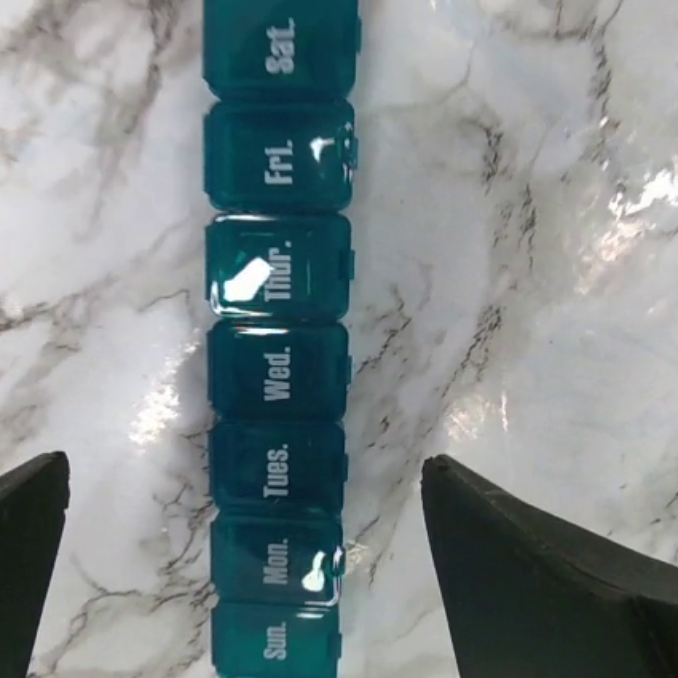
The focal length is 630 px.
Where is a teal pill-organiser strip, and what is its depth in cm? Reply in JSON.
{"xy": [278, 56], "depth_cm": 15.8}
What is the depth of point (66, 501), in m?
0.147
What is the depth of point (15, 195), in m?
0.197
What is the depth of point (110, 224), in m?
0.196
